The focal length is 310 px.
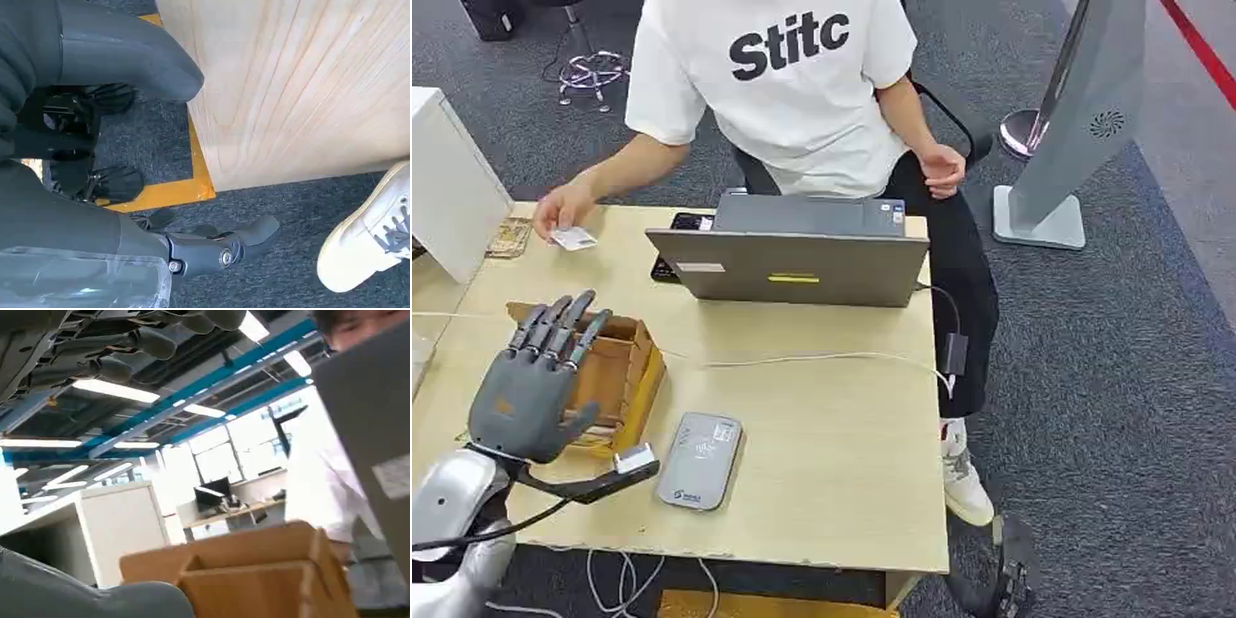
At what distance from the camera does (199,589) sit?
19.9 centimetres

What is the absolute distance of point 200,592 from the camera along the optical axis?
0.652 feet

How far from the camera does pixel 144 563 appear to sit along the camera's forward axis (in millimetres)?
268

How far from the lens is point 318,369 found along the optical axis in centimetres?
25.1

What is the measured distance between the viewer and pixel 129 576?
0.275m

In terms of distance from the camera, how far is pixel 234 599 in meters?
0.190

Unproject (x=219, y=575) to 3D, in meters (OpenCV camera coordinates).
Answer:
(0.008, 0.069, 0.193)

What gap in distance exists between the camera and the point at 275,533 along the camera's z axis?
0.208m

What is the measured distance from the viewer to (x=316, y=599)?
0.514 ft

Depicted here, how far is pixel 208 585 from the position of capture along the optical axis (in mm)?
196
